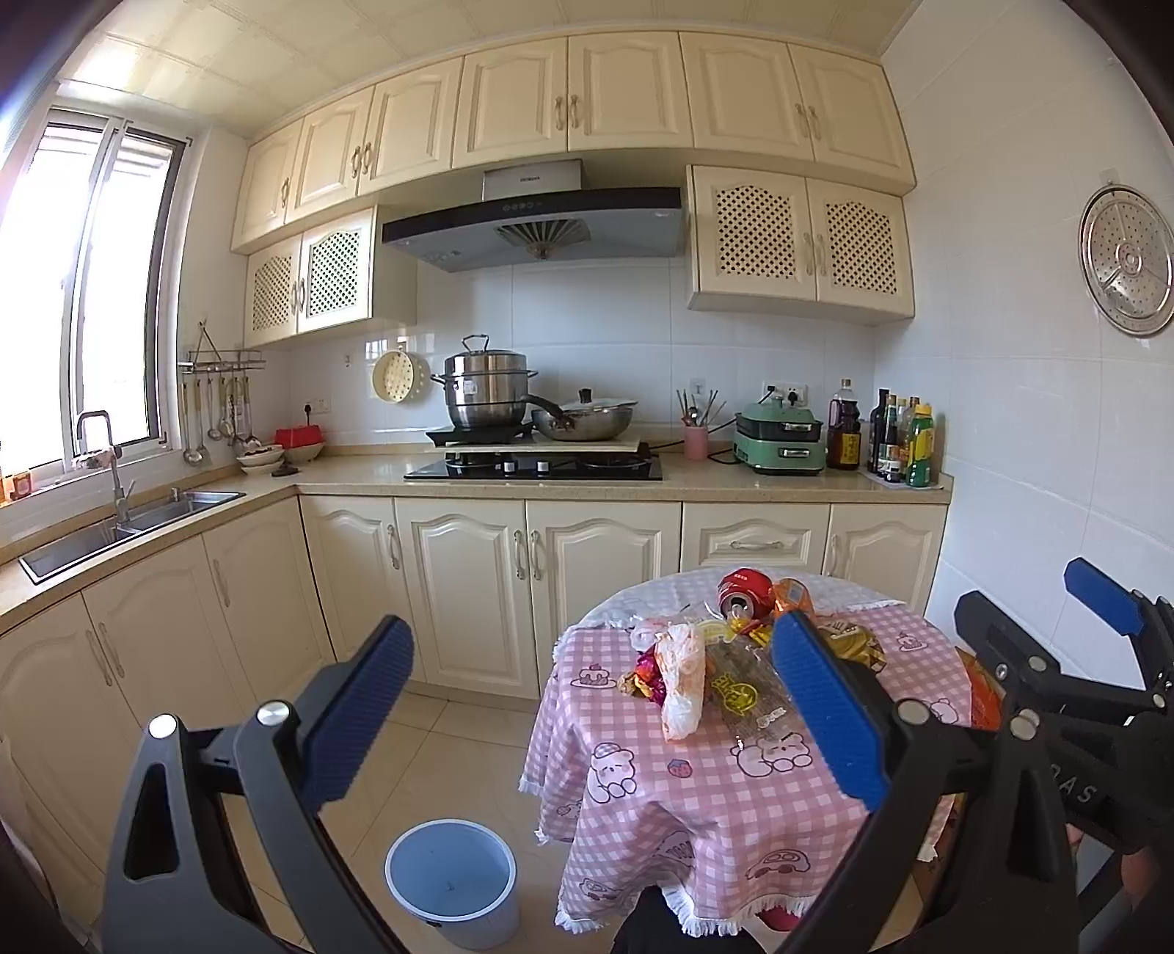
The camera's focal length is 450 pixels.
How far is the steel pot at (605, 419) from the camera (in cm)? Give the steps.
Actual size ≈ 30.6 cm
Opposite edges: (532, 414), (632, 414)
Size in the image = 632 - 532 = 100 px
Distance from the camera = focal length · actual size / size in the image = 450 · 30.6 / 100 = 137.7 cm
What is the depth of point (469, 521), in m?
1.221
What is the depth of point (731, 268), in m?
1.203
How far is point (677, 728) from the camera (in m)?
0.394
